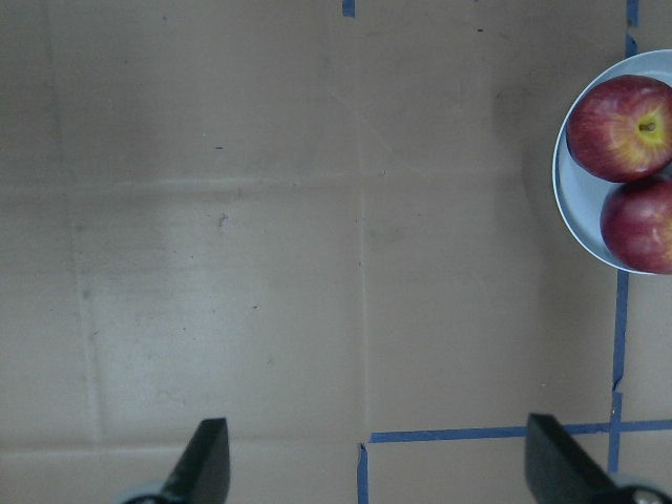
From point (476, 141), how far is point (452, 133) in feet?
0.071

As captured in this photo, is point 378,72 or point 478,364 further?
point 478,364

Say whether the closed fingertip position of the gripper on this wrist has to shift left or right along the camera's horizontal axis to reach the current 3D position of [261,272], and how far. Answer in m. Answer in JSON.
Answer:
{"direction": "left", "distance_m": 0.081}

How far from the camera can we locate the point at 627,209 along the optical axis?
0.374 meters

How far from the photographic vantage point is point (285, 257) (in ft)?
1.392

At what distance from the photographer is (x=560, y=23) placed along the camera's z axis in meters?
0.401

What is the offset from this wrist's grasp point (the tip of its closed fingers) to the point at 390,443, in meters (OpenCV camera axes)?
(0.033, 0.120, 0.289)

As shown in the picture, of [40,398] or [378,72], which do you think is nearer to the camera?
[378,72]

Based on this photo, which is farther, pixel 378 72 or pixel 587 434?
pixel 587 434

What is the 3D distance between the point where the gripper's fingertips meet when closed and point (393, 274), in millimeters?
273

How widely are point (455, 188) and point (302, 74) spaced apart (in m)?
0.161

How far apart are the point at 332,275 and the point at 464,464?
0.715 feet

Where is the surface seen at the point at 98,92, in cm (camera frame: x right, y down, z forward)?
(-20.4, -13.0, 40.3)

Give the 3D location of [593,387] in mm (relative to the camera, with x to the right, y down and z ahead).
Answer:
(230, 128, 444)

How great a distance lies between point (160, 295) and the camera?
42.7 centimetres

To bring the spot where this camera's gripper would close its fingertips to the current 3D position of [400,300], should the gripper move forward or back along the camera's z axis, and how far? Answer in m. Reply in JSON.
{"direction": "forward", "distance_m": 0.271}

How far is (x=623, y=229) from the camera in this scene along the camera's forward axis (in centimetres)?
37.7

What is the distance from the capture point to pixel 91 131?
408 millimetres

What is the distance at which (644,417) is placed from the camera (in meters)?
0.449

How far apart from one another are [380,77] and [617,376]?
0.343 meters

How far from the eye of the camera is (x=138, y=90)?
404 mm

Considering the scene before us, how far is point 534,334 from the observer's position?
0.436 metres

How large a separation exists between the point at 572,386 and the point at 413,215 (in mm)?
217

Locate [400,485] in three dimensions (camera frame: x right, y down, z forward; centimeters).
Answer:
(5.5, 22.2, 45.5)

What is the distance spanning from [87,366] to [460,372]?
0.336 metres
